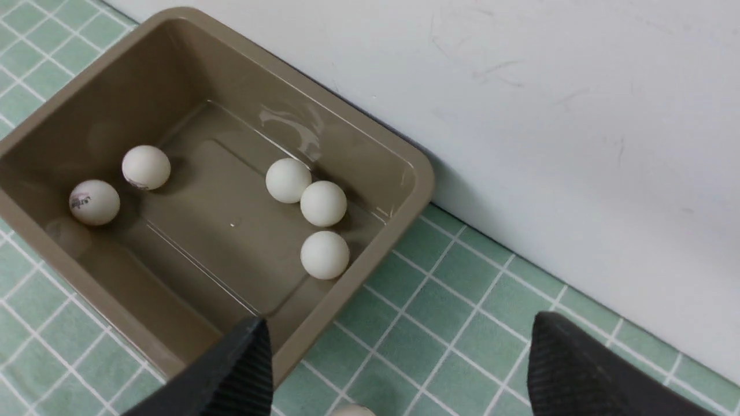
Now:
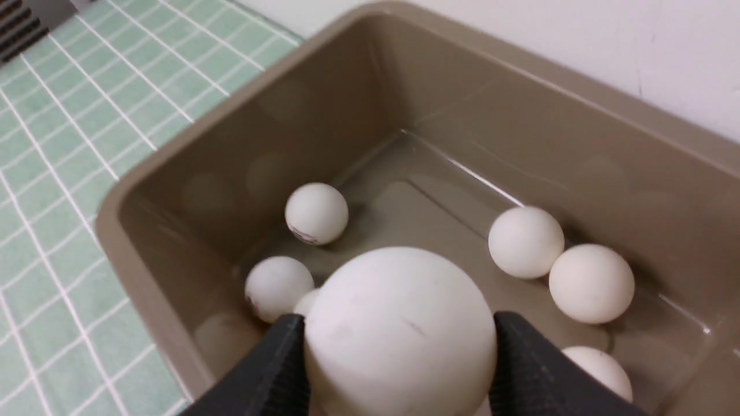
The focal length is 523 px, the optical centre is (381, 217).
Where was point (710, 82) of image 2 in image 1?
[362, 90]
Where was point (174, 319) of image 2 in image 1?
[48, 245]
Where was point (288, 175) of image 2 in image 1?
[123, 137]
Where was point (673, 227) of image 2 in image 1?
[363, 168]
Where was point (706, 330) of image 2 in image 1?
[385, 224]
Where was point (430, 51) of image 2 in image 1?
[216, 51]
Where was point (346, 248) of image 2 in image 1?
[171, 191]
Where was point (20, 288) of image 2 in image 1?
out of view
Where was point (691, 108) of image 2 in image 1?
[360, 102]
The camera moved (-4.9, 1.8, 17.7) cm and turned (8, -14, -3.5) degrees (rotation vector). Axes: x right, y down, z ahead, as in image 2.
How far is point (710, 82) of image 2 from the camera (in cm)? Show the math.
Match in image 1: (362, 90)
Lens distortion: small
With the camera's turn undone = (362, 90) rotated by (-8, 14, 3.5) degrees = (496, 167)
Disparity in x = 496 - 710 = -214 px
Pixels from centre = 496 - 381 = 115 px
Depth = (focal length × move right - pixels from centre × move ahead) / disparity = (523 × (-4.9) - 115 × 17.7) / (-214) = (-2562.7 - 2035.5) / (-214) = -4598.2 / (-214) = 21.5 cm
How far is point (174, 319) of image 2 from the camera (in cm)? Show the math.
Match in image 1: (48, 245)
Lens distortion: small
With the camera's turn undone = (48, 245) rotated by (-8, 14, 3.5) degrees = (200, 297)
Disparity in x = 200 - 174 = 26 px
Pixels from centre = 200 - 381 = -181 px
Depth = (focal length × move right - pixels from centre × move ahead) / disparity = (523 × (-4.9) - (-181) × 17.7) / 26 = (-2562.7 - (-3203.7)) / 26 = 641 / 26 = 24.7 cm
